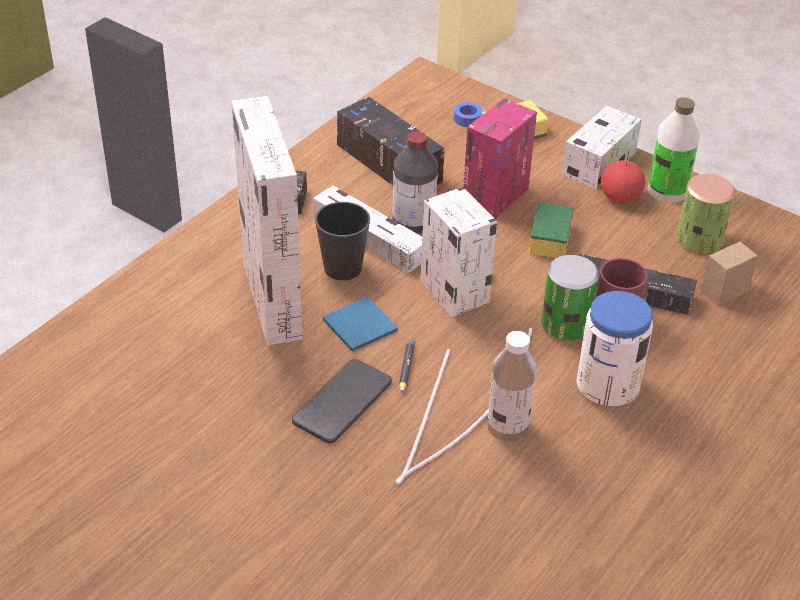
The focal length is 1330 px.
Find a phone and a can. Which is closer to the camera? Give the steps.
Phone: pixel (341, 400), depth ≈ 184.7 cm
Can: pixel (705, 213), depth ≈ 205.3 cm
Comparison: 184.7 < 205.3
Answer: phone
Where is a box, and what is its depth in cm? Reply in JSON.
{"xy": [378, 137], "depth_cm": 220.1}
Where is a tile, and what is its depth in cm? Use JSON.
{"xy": [360, 324], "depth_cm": 196.3}
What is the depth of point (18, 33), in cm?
398.6
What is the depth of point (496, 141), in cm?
206.3
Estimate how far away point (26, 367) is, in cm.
189.1
